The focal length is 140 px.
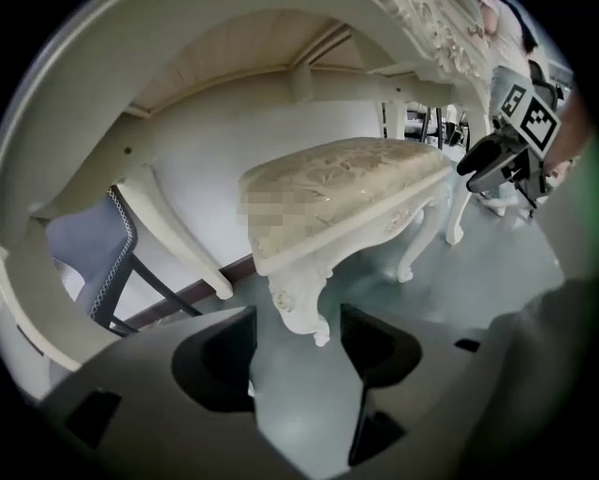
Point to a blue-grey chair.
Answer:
(87, 252)

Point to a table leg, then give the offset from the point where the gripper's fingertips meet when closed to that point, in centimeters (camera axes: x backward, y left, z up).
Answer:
(182, 246), offset (-20.5, 32.6, 3.8)

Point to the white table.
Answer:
[181, 93]

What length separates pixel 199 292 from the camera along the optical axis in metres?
0.52

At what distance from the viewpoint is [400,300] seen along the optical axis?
0.37 metres

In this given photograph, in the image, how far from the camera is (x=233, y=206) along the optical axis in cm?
42.6

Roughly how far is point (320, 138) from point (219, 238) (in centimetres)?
50.4

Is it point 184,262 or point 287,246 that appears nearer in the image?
point 287,246

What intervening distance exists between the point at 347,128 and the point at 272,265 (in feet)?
2.01

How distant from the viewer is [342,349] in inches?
13.02

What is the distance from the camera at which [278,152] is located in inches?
16.25

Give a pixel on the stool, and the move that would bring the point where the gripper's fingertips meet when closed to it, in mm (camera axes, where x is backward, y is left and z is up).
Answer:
(348, 185), offset (-1, -33, 100)

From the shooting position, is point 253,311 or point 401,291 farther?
point 401,291

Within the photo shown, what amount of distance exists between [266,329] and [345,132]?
0.78m

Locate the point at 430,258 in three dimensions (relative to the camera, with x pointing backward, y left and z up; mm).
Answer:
(-433, -503, -69)

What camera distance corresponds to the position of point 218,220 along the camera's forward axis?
1.387 ft

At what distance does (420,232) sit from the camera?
289mm

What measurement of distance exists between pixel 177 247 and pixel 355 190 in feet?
1.41

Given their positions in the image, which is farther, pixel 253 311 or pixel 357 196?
pixel 357 196

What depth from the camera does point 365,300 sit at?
1.343ft

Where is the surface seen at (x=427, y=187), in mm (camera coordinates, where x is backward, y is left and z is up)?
(-138, -162, 67)
